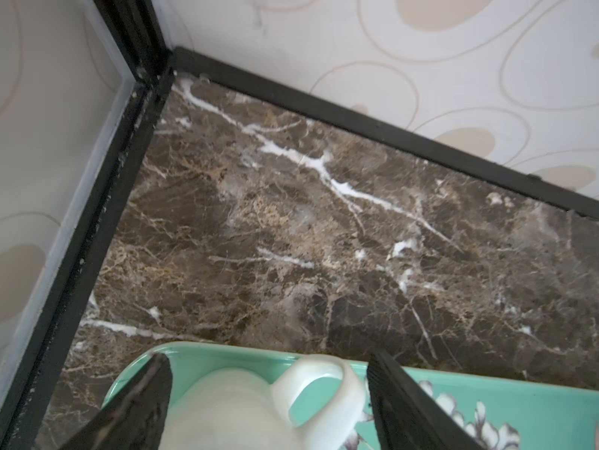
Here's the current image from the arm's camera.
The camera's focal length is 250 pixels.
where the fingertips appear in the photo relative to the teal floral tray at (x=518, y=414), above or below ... Above
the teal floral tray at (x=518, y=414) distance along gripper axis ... 0.05 metres
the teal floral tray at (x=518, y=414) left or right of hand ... Right
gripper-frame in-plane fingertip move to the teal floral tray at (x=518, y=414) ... Right by 0.20 metres / down by 0.13 metres
